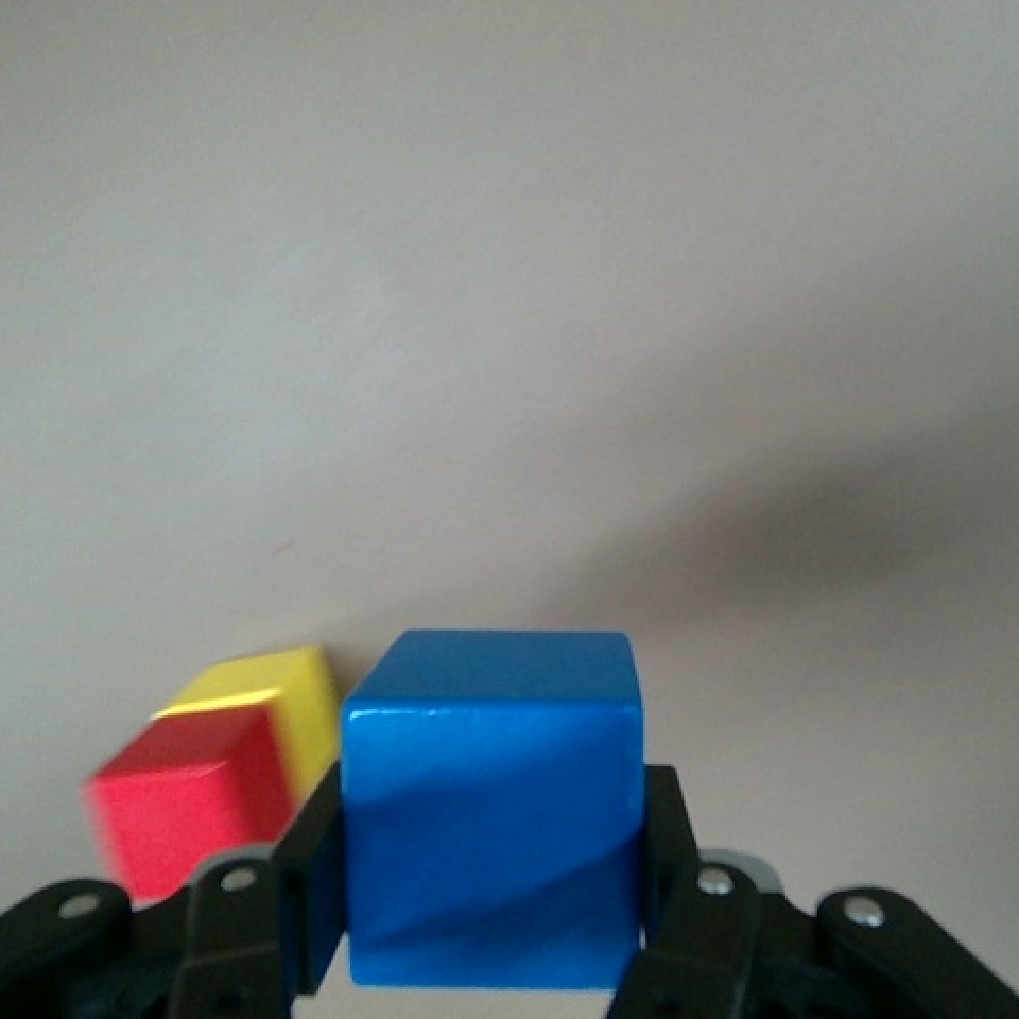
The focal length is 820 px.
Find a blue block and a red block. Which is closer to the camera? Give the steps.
Blue block: at (493, 775), depth ≈ 13.2 cm
Red block: at (196, 786), depth ≈ 26.5 cm
Depths: 13.2 < 26.5
Closer to the camera: blue block
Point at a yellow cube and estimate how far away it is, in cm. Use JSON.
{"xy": [285, 680], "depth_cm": 32.8}
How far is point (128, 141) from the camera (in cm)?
32.1
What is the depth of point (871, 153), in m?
0.31
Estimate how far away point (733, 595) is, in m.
0.35
